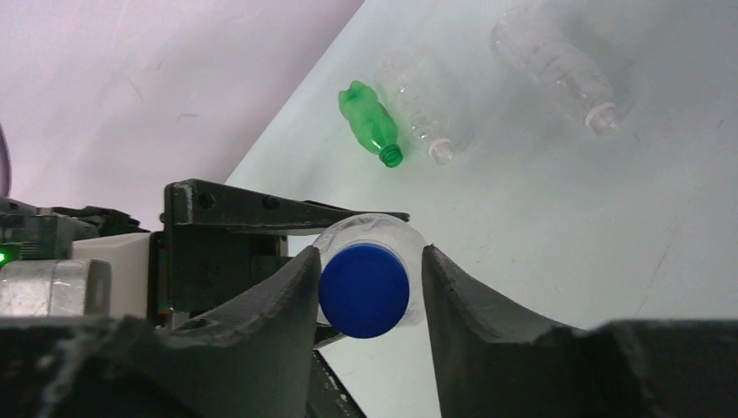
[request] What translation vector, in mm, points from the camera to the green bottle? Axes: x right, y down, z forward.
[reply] (1, -122, 536)
